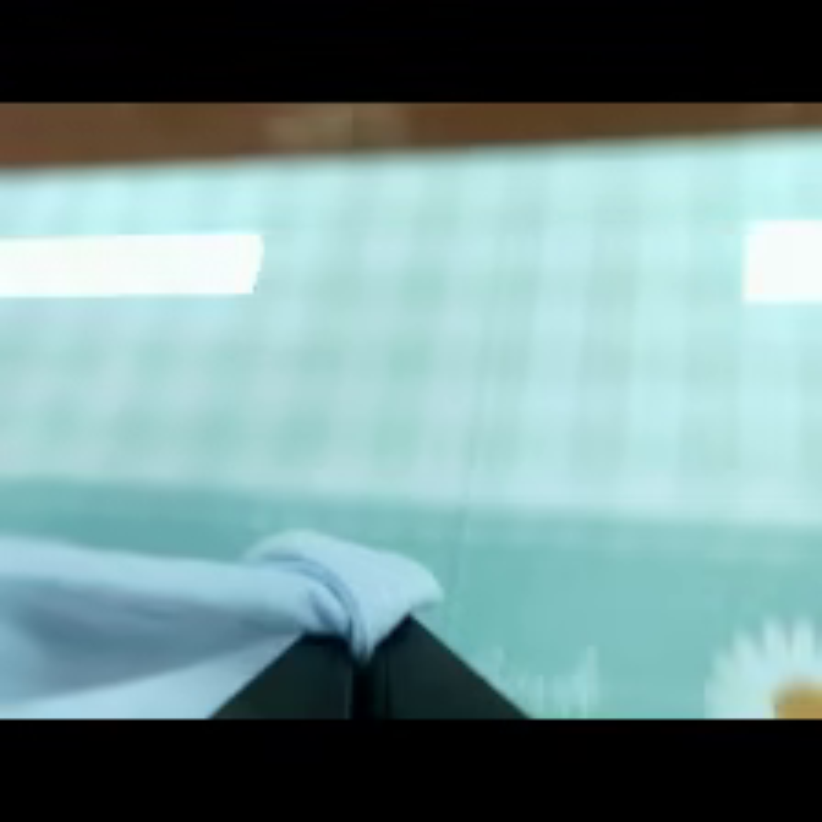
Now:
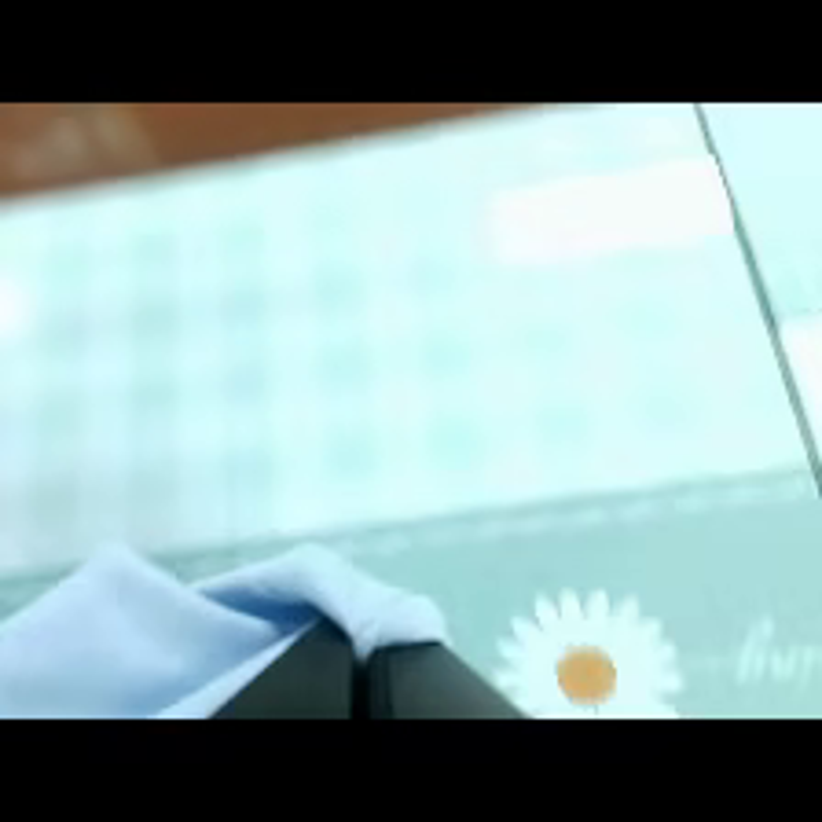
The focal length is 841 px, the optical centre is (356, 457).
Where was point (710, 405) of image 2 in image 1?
out of view
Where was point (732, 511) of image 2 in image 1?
out of view
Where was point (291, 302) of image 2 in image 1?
[562, 255]
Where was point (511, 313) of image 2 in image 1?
[804, 303]
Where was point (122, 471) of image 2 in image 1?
[365, 390]
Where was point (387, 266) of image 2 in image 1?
[672, 232]
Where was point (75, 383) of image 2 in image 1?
[335, 299]
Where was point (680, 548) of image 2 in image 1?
out of view
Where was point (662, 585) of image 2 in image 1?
out of view
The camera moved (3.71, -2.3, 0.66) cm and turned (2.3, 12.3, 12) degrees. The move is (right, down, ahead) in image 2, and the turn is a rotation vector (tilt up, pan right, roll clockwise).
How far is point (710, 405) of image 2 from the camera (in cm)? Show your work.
In image 1: out of view, so can't triangulate
Depth ≈ 61.7 cm
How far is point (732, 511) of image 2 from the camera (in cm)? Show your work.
In image 1: out of view, so can't triangulate
Depth ≈ 58.2 cm
